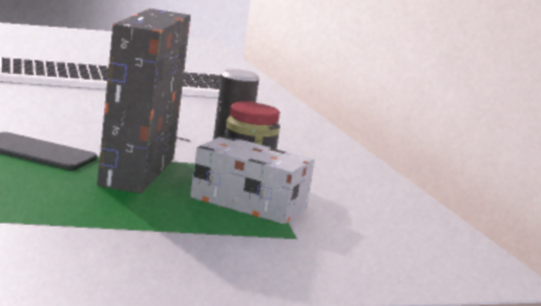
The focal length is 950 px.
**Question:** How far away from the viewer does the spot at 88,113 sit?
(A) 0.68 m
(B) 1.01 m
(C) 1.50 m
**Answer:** (C) 1.50 m

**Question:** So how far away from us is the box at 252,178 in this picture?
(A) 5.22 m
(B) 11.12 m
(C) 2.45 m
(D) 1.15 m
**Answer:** (D) 1.15 m

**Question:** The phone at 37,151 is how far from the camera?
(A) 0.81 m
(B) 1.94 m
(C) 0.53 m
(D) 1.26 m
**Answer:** (D) 1.26 m

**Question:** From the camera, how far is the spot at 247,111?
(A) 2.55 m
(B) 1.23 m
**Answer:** (B) 1.23 m

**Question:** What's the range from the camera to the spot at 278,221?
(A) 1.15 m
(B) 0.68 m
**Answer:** (A) 1.15 m

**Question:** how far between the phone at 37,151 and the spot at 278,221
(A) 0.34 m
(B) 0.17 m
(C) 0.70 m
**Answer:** (A) 0.34 m

